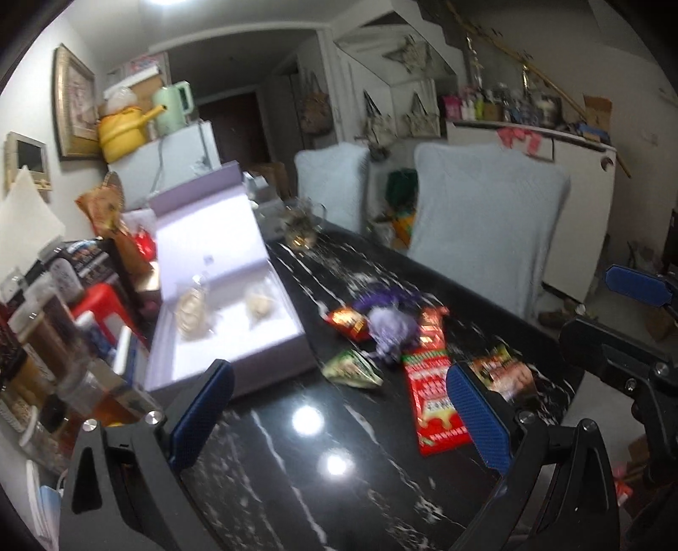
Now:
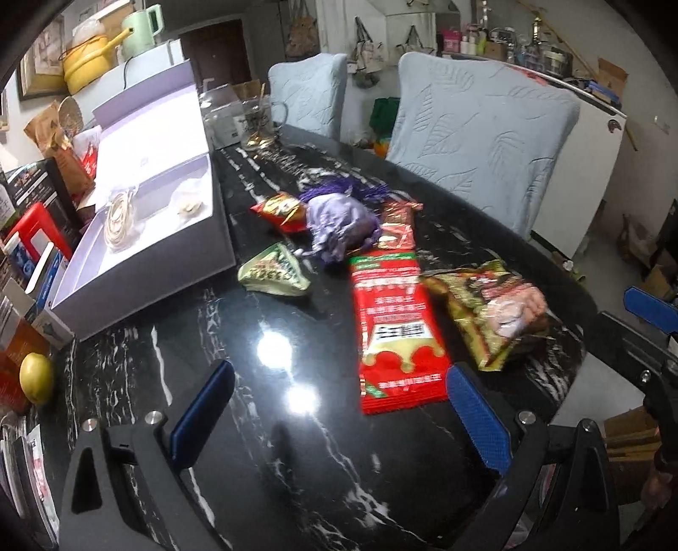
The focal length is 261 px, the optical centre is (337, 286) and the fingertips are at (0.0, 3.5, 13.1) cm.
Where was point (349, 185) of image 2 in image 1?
[393, 295]
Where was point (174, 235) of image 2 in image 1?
[268, 345]
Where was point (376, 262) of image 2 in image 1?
[420, 358]
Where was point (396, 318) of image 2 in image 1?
[437, 396]
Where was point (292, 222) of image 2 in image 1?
[358, 331]
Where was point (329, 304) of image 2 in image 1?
[392, 390]
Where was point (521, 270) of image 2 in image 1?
[522, 349]
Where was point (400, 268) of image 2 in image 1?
[437, 362]
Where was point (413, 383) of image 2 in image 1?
[451, 435]
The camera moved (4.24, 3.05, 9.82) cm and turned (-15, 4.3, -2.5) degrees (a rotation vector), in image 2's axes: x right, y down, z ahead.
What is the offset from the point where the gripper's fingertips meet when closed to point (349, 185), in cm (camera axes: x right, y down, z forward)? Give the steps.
In image 1: (393, 295)
Lens distortion: too large to triangulate
Depth ≈ 27.2 cm
Right of the camera ≈ 1.3 cm
Down from the camera ≈ -11.2 cm
From the fingertips = (right, down, depth) - fingertips = (1.3, -11.2, 27.2) - (0.0, 3.5, 13.1) = (1.3, -14.7, 14.1) cm
Is that point where the fingertips would close? no
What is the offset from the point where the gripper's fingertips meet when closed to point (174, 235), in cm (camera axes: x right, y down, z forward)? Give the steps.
In image 1: (268, 345)
Lens distortion: too large to triangulate
Depth ≈ 18.3 cm
Right of the camera ≈ -13.5 cm
Down from the camera ≈ -4.2 cm
From the fingertips = (right, down, depth) - fingertips = (-13.5, -4.2, 18.3) - (0.0, 3.5, 13.1) = (-13.5, -7.7, 5.2) cm
Is that point where the fingertips would close? no
